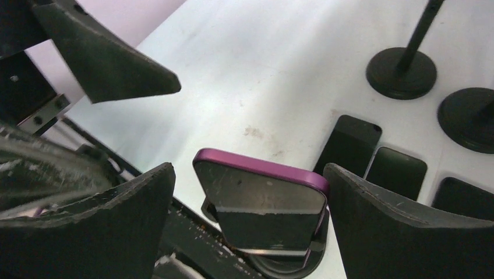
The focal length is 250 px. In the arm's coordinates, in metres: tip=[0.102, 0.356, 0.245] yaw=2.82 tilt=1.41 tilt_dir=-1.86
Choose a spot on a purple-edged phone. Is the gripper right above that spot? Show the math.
Purple-edged phone: pixel (266, 196)
Where the gripper would land: (247, 169)
Gap right in the image ≈ 0.010 m
Gap up in the image ≈ -0.015 m
Image right, in the arm's axes = (cos(yaw), sin(yaw)) = (cos(2.82), sin(2.82)) = (-0.949, 0.316)
Image up, in the arm's axes = (-sin(yaw), cos(yaw)) = (-0.316, -0.949)
Move = gap right × image right + gap up × image up = 0.010 × (-0.949, 0.316) + (-0.015) × (-0.316, -0.949) = (-0.005, 0.017) m
Target = tip + move = (0.102, 0.356) + (-0.005, 0.017) = (0.097, 0.373) m
Length of the move = √((-0.005)² + 0.017²) = 0.018 m
Lined up (within 0.02 m)? 0.018 < 0.02, so yes
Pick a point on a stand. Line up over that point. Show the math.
Stand: pixel (465, 113)
Where the gripper would land: (247, 169)
Gap right in the image ≈ 0.290 m
Gap up in the image ≈ 0.165 m
Image right, in the arm's axes = (cos(yaw), sin(yaw)) = (cos(2.82), sin(2.82)) = (-0.949, 0.316)
Image up, in the arm's axes = (-sin(yaw), cos(yaw)) = (-0.316, -0.949)
Move = gap right × image right + gap up × image up = 0.290 × (-0.949, 0.316) + 0.165 × (-0.316, -0.949) = (-0.327, -0.065) m
Target = tip + move = (0.102, 0.356) + (-0.327, -0.065) = (-0.225, 0.291) m
Length of the move = √((-0.327)² + (-0.065)²) = 0.333 m
Lined up before the move (within 0.02 m)? 0.333 ≥ 0.02, so no
